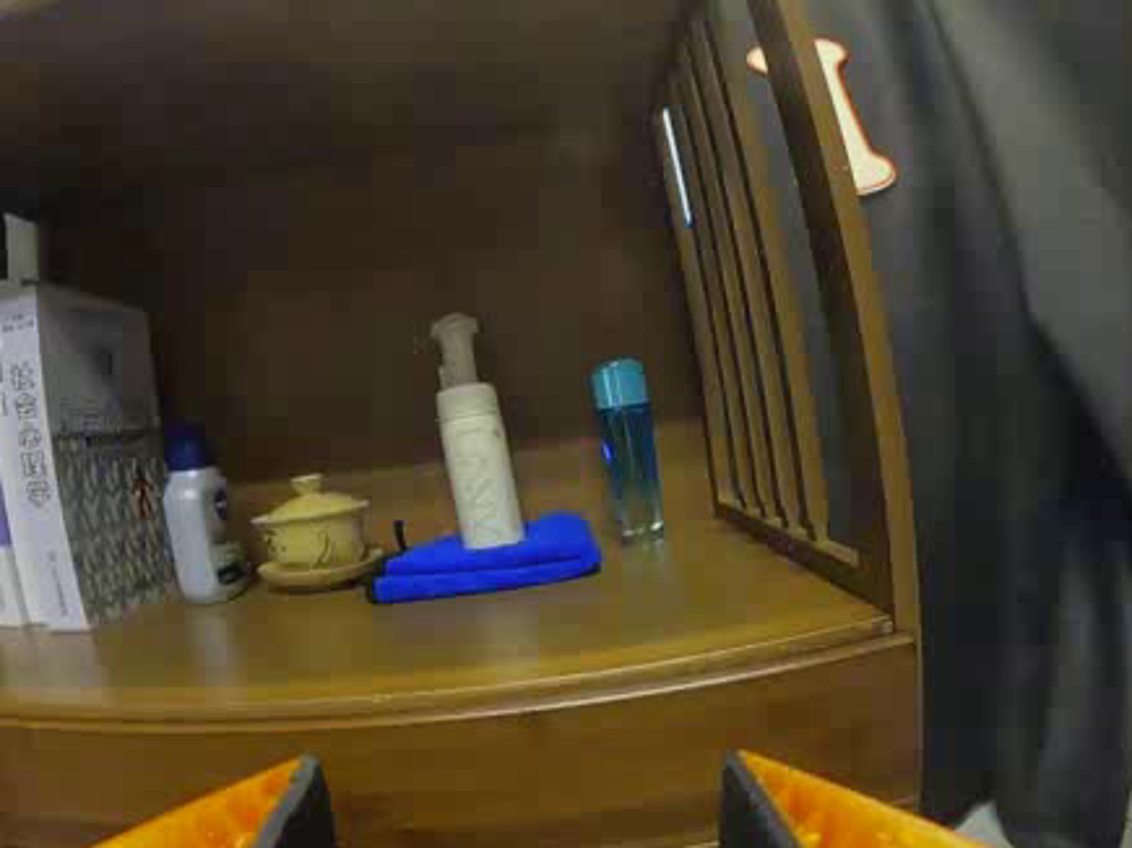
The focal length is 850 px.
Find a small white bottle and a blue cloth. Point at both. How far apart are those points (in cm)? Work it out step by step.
Small white bottle: at (467, 404), depth ~ 60.0 cm
Blue cloth: at (433, 573), depth ~ 50.2 cm
Difference in the image plane ~ 11.8 cm
Depth difference = 60.0 - 50.2 = 9.8 cm
Distance = sqrt(difference in the image plane**2 + depth difference**2) = sqrt(11.8**2 + 9.8**2) = 15.3 cm
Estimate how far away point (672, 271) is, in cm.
69.3
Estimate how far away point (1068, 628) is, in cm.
97.3
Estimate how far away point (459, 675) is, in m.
0.34
